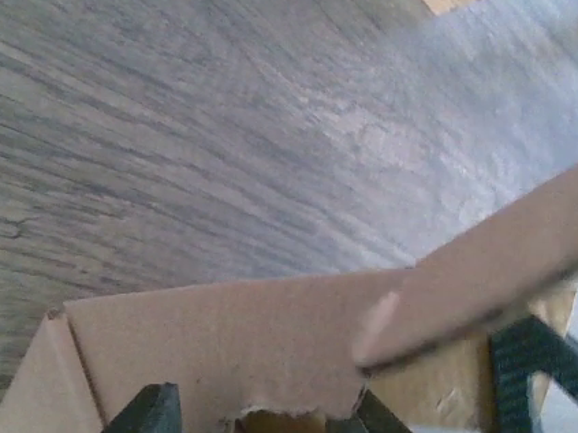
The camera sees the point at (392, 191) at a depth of 33 centimetres.
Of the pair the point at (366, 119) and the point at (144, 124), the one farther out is the point at (366, 119).
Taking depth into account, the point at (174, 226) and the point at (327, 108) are 12 centimetres apart.
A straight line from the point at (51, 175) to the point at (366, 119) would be 19 centimetres long.
